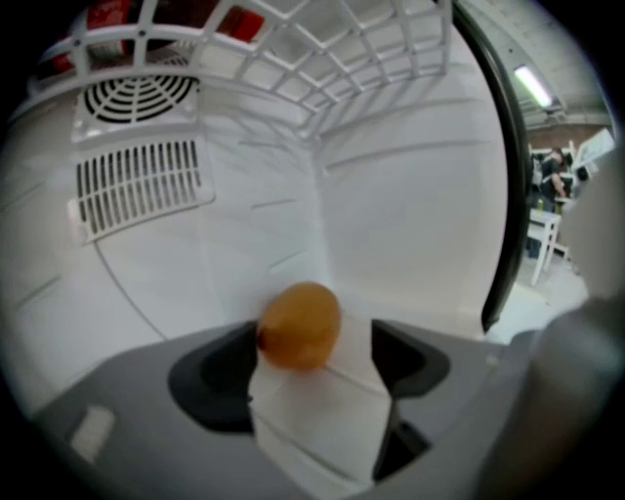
* **the spot at (187, 307) depth estimate:** 8.3 cm
* **the spot at (177, 249) depth estimate:** 7.8 cm
* **the spot at (364, 236) depth estimate:** 17.0 cm
* **the spot at (313, 240) depth estimate:** 18.6 cm
* **the spot at (436, 200) depth estimate:** 11.0 cm
